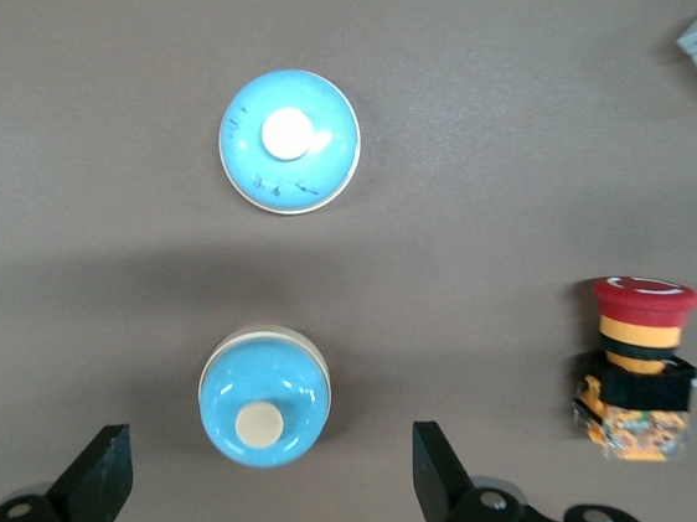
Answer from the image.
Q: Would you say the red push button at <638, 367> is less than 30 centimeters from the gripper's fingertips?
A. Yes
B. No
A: A
